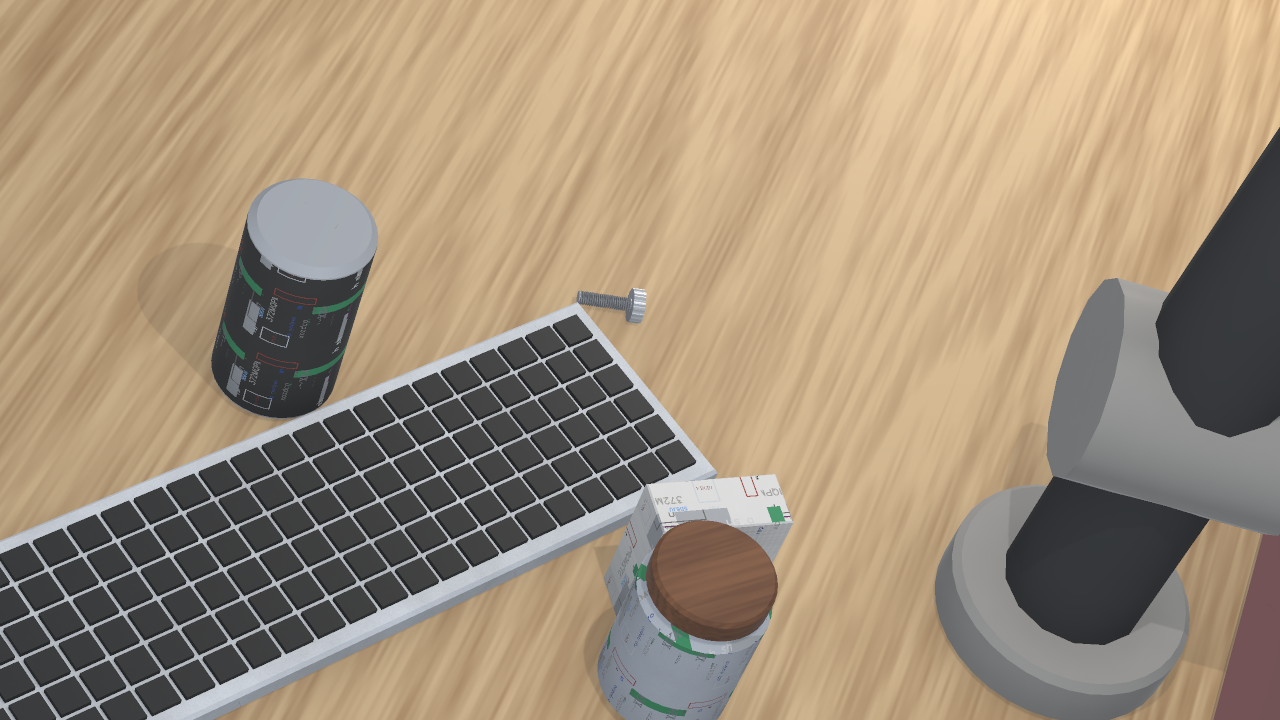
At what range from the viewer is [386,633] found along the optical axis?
1.482 m

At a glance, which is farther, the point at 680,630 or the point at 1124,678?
the point at 1124,678

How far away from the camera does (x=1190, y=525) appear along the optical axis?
1.487 m

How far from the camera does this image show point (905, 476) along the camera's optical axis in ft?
5.407

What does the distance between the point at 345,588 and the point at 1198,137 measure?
69.6 centimetres

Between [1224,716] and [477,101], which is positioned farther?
[1224,716]

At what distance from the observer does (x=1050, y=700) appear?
61.15 inches

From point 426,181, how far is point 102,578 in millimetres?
349

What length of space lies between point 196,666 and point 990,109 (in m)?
0.679

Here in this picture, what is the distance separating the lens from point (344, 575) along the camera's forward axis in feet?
4.871

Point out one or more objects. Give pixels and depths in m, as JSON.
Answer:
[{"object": "can", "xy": [293, 297], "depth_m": 1.477}, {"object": "bolt", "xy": [619, 303], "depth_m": 1.655}]

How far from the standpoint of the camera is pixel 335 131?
169.6cm

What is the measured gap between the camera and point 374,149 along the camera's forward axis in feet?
5.563

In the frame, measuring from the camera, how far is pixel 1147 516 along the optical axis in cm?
147.8

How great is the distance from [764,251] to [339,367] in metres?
0.294

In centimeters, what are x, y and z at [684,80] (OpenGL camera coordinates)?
(2.7, 16.9, -180.0)

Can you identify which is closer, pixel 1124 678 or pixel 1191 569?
pixel 1124 678

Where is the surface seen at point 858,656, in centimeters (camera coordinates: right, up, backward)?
(11.4, -15.5, -156.1)
